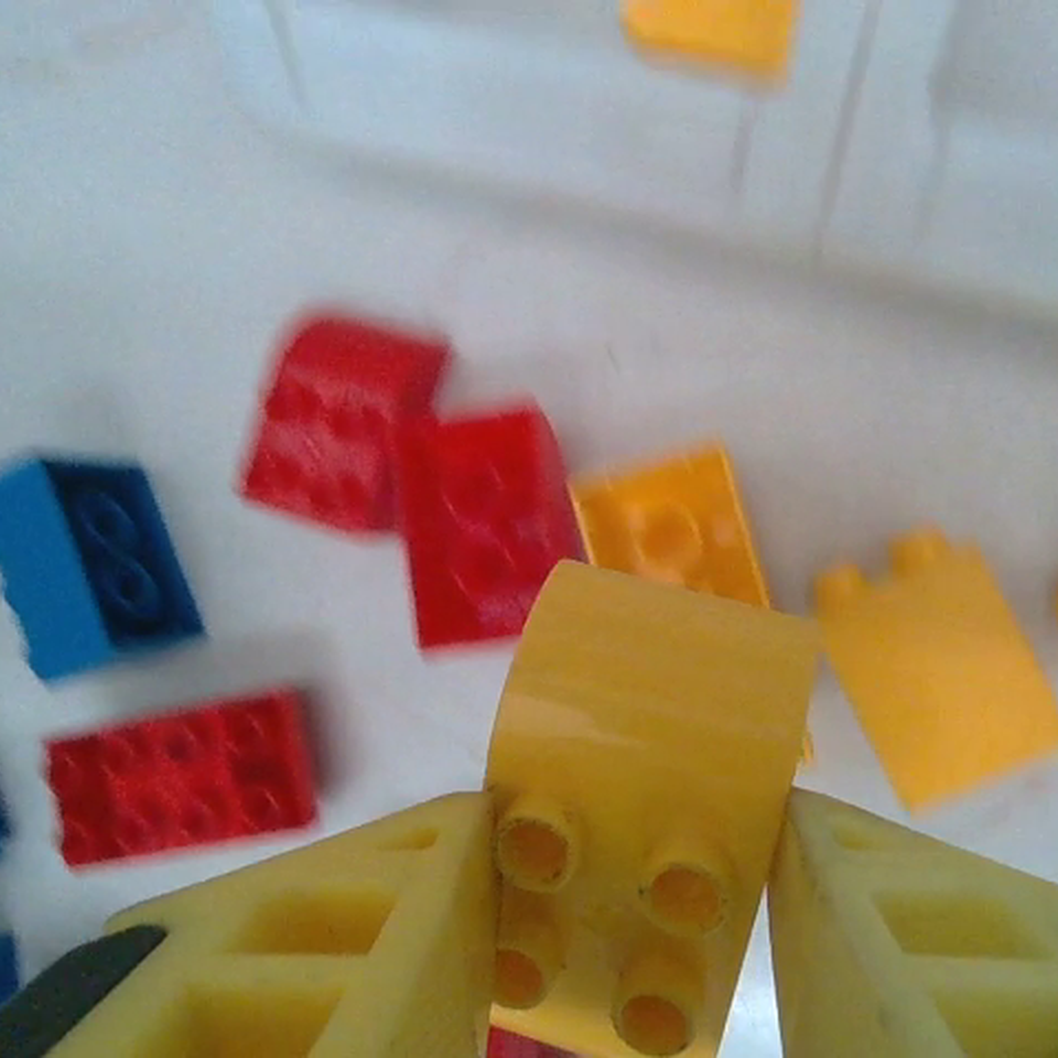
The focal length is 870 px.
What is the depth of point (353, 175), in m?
0.20
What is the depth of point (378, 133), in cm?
16.8
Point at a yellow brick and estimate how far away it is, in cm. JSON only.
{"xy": [651, 726], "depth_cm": 8.9}
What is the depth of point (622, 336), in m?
0.19
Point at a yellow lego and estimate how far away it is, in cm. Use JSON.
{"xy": [933, 662], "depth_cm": 15.0}
